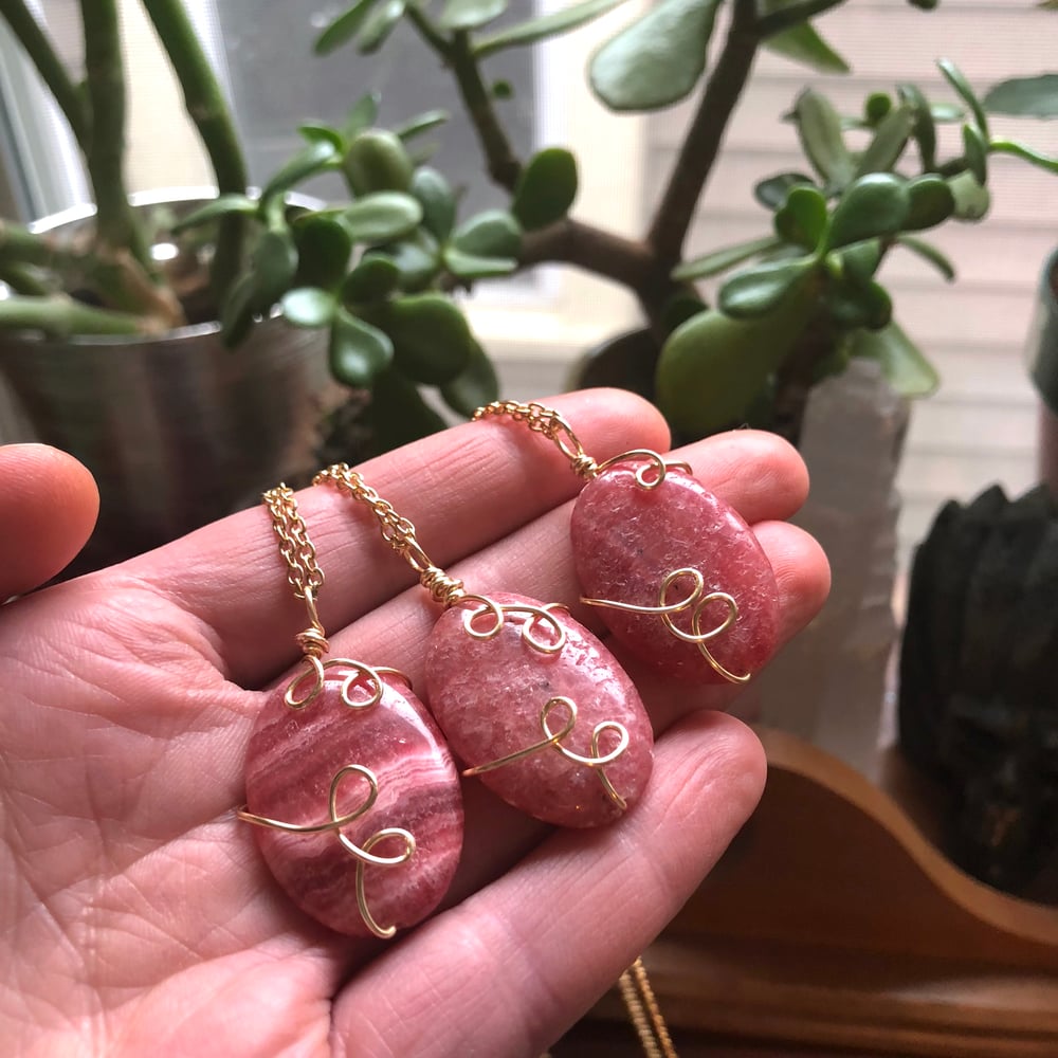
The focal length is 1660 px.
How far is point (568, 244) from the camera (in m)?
0.23
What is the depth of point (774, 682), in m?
0.23
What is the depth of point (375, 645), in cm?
20.0
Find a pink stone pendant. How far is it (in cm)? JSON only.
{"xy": [354, 799], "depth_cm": 18.1}
